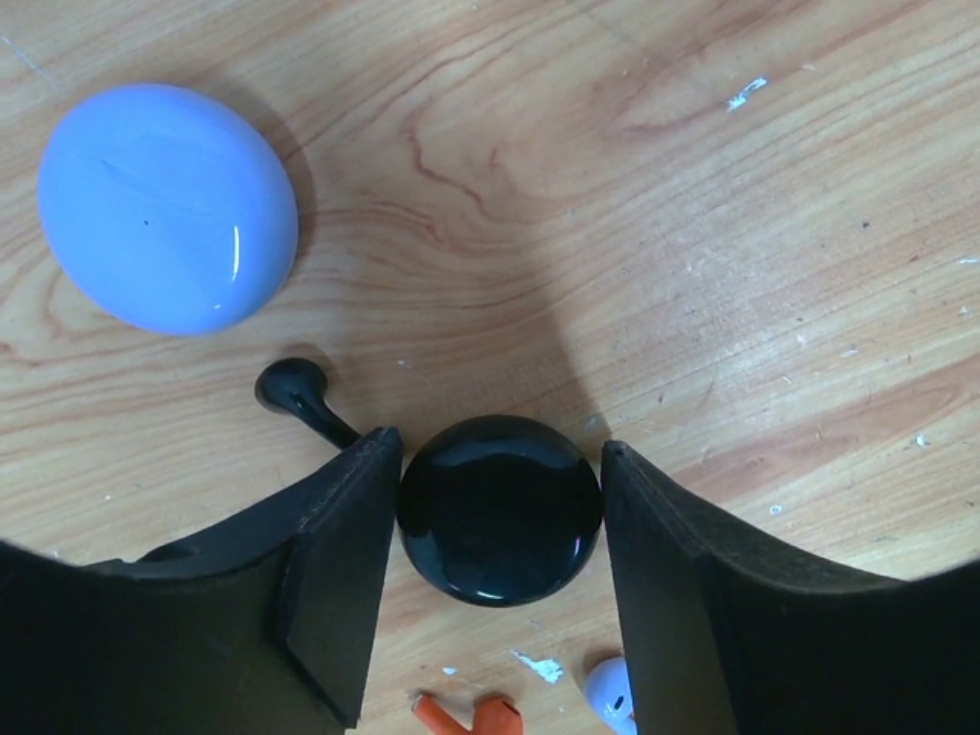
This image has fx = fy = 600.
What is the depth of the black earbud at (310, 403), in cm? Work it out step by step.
True size: about 1.2 cm
Endpoints: (301, 421), (325, 378)
Size in pixels = sqrt((325 - 301)^2 + (421 - 378)^2) = 49 px
Distance = focal length * true size / size in pixels = 600 * 1.2 / 49 = 14.7 cm
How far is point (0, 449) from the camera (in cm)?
15.2
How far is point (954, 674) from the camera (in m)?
0.04
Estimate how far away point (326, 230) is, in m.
0.13
